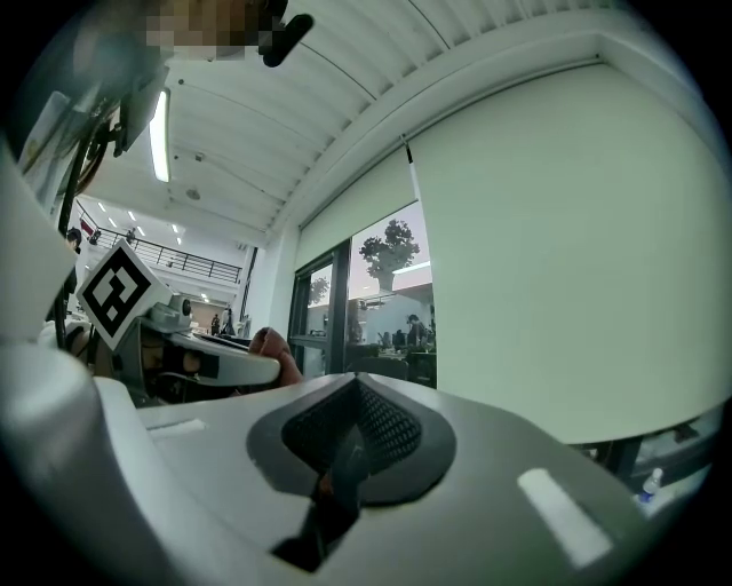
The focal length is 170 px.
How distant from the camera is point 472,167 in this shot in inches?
27.29

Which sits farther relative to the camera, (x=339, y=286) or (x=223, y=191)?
(x=223, y=191)

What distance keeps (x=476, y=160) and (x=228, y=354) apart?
1146mm

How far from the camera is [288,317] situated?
202.1cm

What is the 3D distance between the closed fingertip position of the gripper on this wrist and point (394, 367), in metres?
0.691

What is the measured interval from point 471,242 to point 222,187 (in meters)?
2.929

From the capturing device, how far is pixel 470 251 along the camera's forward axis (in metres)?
0.663

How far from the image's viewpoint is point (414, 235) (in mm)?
1038

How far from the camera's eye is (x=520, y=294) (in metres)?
0.491

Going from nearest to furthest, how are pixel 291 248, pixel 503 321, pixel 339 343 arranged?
pixel 503 321
pixel 339 343
pixel 291 248

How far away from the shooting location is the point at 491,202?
61.5cm

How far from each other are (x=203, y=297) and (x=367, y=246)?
326.37 inches

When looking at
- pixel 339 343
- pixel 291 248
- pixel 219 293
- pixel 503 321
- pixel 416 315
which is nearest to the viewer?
pixel 503 321

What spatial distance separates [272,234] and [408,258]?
8.229 ft

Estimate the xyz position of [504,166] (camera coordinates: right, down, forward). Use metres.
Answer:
(0.657, -0.569, 0.570)

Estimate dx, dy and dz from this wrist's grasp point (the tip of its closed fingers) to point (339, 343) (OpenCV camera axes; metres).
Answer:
(-0.191, 0.390, 1.231)

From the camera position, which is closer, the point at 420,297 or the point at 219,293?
the point at 420,297

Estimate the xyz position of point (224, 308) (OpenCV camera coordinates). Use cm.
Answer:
(-608.9, 87.6, 636.1)

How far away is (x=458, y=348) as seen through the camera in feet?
2.044

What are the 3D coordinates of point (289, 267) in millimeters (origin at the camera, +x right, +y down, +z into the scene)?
(-963, -277, 2144)

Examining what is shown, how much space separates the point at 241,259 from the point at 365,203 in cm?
803.6

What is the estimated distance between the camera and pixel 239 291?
610.6cm

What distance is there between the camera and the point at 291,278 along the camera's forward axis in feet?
6.982

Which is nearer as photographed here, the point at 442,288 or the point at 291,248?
the point at 442,288

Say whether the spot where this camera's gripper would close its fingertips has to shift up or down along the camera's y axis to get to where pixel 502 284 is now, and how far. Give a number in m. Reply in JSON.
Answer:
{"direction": "up", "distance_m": 0.068}

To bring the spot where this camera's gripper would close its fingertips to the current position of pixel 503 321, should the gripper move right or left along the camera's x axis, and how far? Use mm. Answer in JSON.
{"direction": "right", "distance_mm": 512}

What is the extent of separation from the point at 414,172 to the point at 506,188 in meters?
0.606
